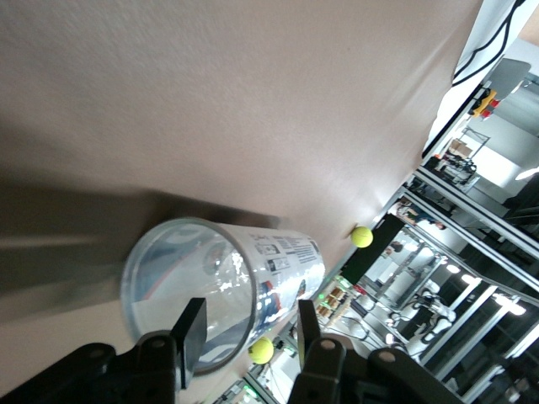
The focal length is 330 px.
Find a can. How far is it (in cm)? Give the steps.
Pixel: (251, 273)
Opposite edges: (169, 221), (260, 335)
Span in the image = √((260 − 169)² + (335 − 221)²) = 146 px
Physical span ≈ 7.6 cm
Distance = focal length × physical span / span in the image = 330 × 7.6 / 146 = 17.2 cm
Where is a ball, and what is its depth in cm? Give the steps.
Pixel: (362, 235)
Opposite edges: (351, 237), (372, 237)
Span in the image = 372 − 351 = 21 px
Physical span ≈ 6.4 cm
Distance = focal length × physical span / span in the image = 330 × 6.4 / 21 = 100.6 cm
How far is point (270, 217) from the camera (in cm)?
31.3
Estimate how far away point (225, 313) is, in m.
0.218
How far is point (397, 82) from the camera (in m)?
0.353
